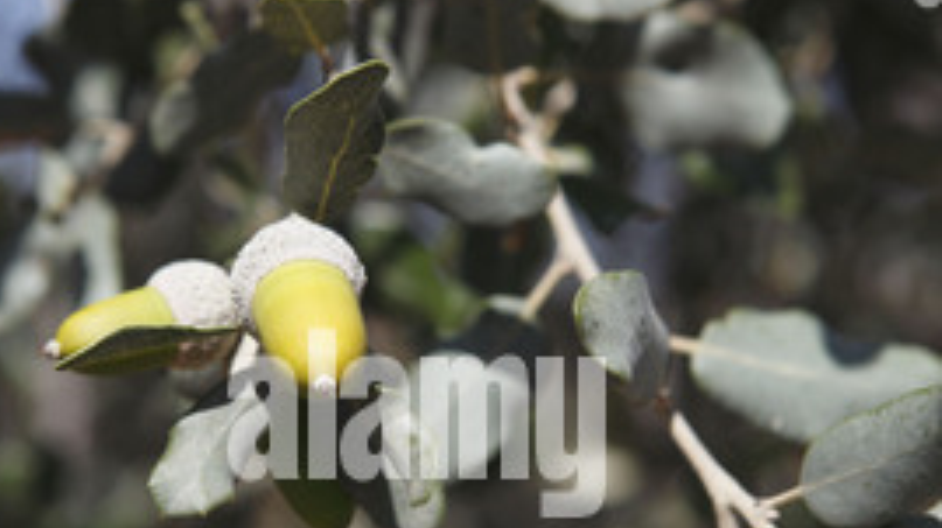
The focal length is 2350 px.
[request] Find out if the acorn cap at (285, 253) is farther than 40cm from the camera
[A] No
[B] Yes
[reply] A
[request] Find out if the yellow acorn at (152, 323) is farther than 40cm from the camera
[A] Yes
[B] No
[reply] B
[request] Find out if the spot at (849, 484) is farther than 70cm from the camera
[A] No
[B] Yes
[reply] A
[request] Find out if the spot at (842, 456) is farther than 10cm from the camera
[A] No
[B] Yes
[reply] B
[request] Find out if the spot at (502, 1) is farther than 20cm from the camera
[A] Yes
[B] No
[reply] A
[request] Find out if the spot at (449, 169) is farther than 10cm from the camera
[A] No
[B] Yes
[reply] B
